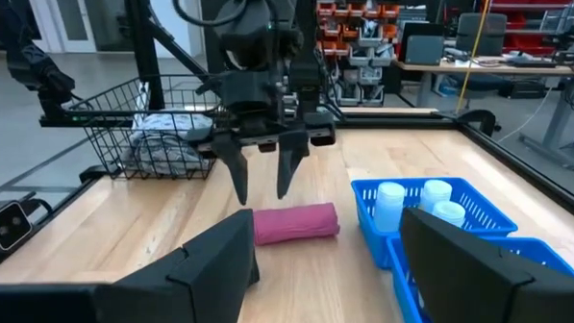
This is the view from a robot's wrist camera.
1. What's the depth to the blue tray at column 484, row 215 (centimeters)? Roughly is fine. Say it as you would aloud.
Thirty-six centimetres
2. Please tell me the depth of the dotted pack at column 171, row 136 as seen from the camera. (Unit: centimeters) Roughly is fine. Say it as you would aloud.
Forty-nine centimetres
3. Which has the larger depth value, the worktop at column 305, row 282 or the pink roll at column 295, row 223?
The pink roll
4. Let me know the depth of the surface at column 456, row 245. (Unit: centimeters) Roughly is fine. Say it as you would aloud.
Seven centimetres
5. What's the depth of the surface at column 166, row 96 in this frame (centimeters)? Roughly is fine. Say it as you would aloud.
Seventy-seven centimetres
